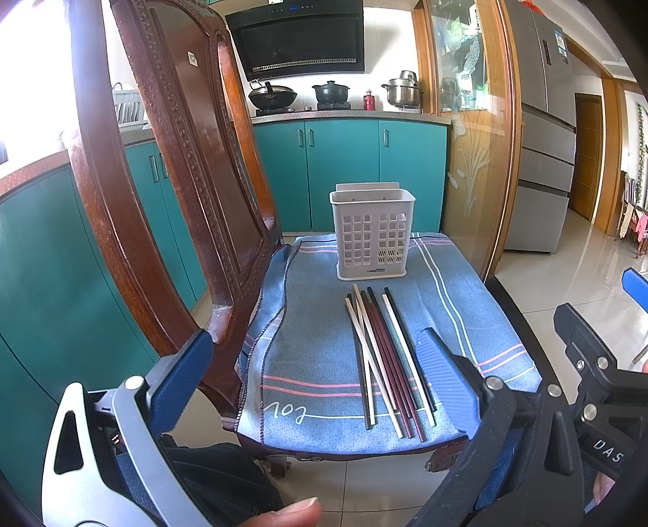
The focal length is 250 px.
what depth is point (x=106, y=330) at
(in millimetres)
About 495mm.

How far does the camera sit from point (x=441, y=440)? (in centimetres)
About 18.8cm.

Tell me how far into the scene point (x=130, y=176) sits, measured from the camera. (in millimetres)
About 139mm.

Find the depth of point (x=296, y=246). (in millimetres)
About 574mm.

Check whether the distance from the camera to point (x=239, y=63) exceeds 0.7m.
Yes.

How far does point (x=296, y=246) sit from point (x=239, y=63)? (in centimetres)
About 184.0cm.

